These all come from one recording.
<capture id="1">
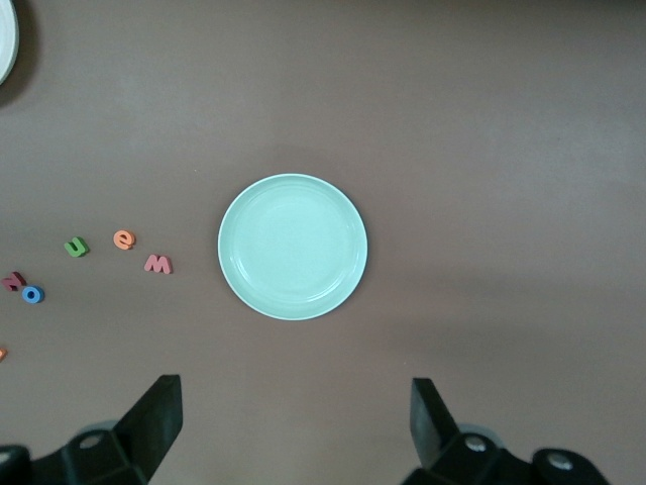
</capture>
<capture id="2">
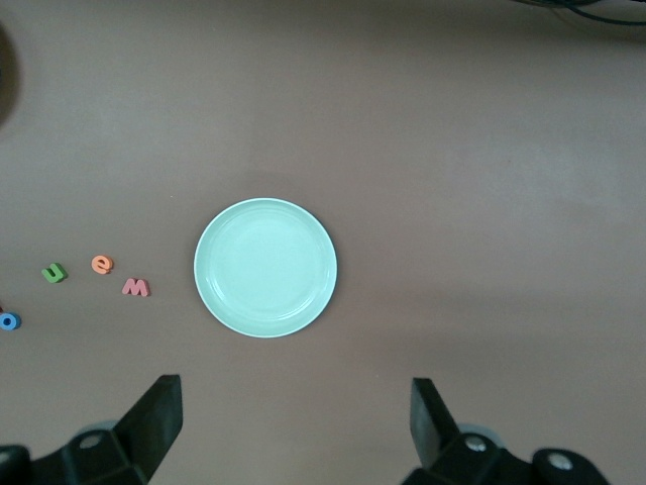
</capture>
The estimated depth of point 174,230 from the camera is 562 millimetres.
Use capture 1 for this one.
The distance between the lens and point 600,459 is 596 millimetres.
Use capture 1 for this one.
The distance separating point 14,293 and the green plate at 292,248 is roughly 411 millimetres.
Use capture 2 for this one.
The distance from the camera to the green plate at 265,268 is 568 millimetres.
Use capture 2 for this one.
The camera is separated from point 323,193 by 565 millimetres.
